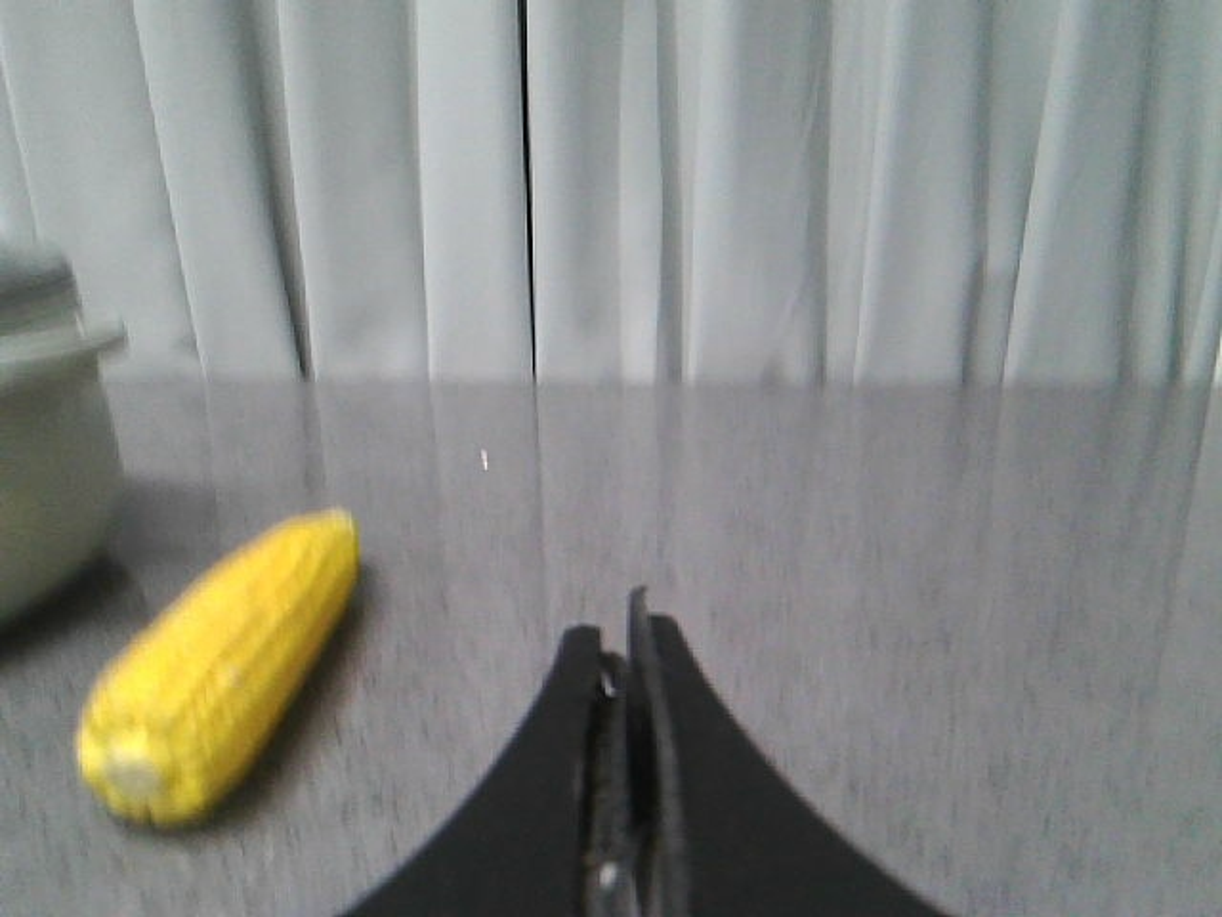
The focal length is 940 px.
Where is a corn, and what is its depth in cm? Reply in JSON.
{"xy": [184, 711], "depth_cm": 28.2}
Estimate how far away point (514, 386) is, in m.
0.779
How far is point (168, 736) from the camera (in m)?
0.277
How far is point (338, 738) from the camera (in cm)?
33.1
